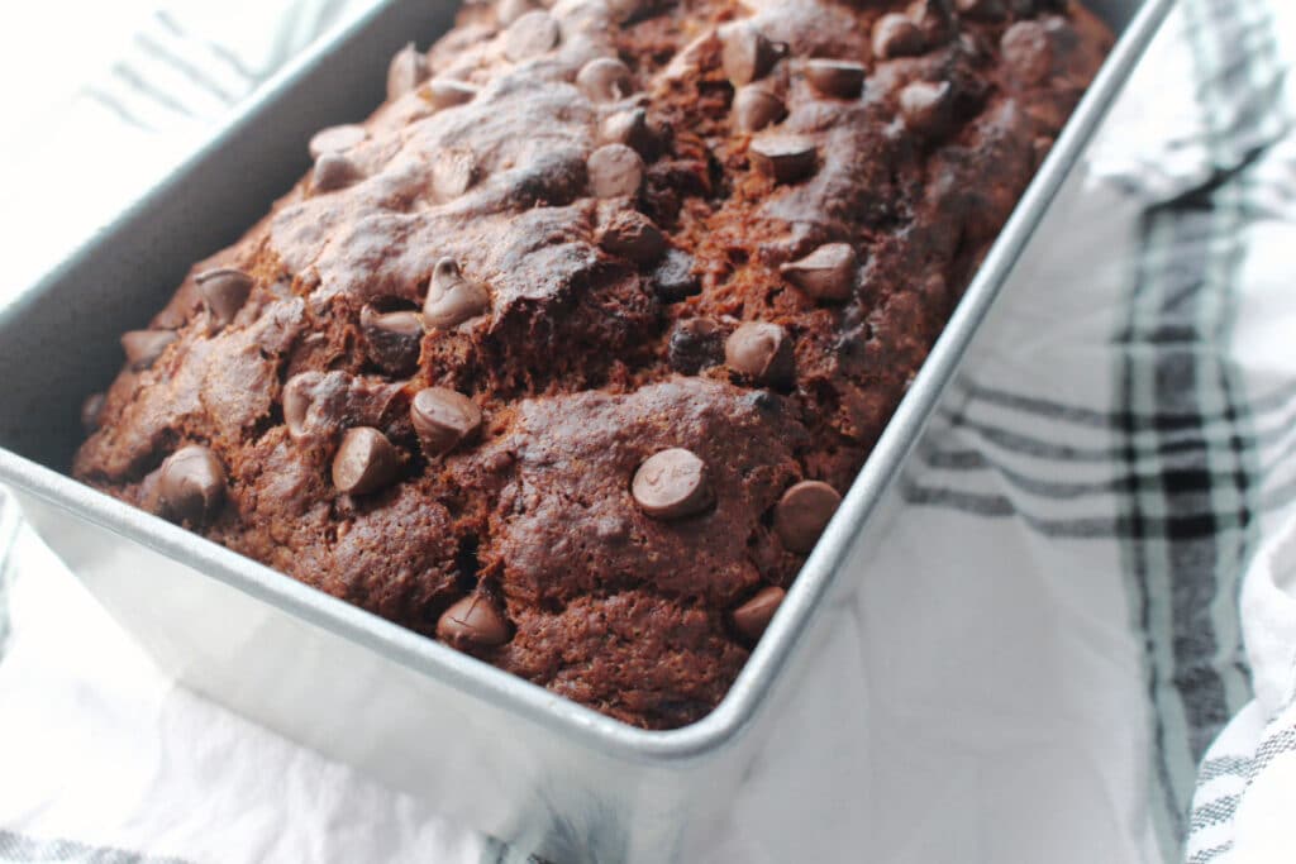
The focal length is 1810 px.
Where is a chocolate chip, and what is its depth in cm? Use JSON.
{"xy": [671, 485], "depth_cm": 24.0}
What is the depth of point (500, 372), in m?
0.255
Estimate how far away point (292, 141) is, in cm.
30.1
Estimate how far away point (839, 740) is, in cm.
27.4
